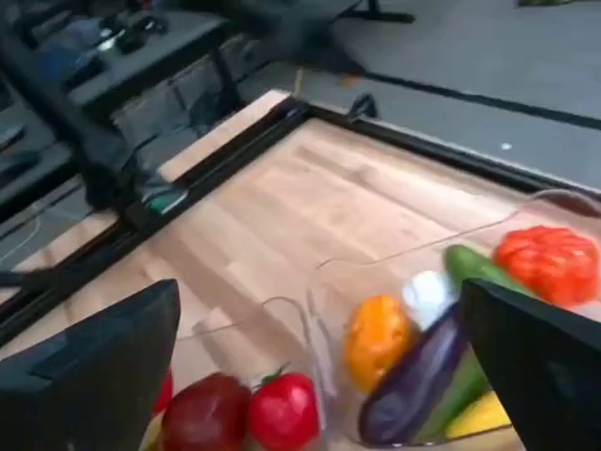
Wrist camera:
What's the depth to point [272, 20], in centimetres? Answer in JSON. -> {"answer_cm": 39.3}
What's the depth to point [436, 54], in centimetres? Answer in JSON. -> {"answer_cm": 256.9}
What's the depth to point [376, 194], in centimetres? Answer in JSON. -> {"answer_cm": 58.3}
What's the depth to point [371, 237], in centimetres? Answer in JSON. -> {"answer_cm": 53.1}
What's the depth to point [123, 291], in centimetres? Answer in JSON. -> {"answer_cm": 59.6}
